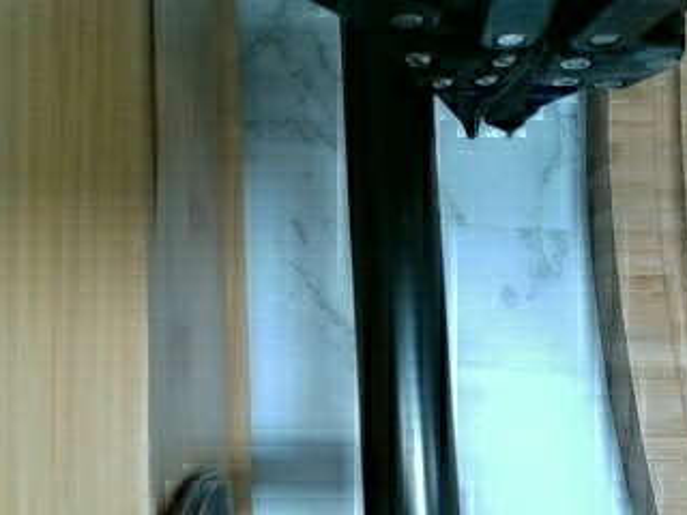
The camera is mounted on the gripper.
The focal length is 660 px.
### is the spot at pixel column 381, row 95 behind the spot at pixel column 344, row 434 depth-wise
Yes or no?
no

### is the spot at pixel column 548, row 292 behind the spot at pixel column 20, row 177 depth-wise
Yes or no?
yes

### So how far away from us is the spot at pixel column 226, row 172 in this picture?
approximately 222 millimeters

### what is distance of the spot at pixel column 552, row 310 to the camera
approximately 231 millimeters

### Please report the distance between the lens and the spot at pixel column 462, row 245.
approximately 234 millimeters

